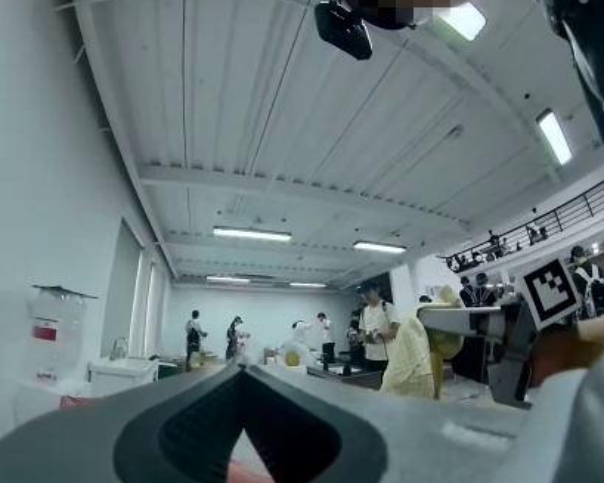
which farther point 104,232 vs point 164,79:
Point 104,232.
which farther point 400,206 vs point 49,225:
Point 400,206.
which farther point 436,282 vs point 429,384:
Point 436,282.
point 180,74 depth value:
1.3 m.
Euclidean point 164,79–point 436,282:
6.5 m.
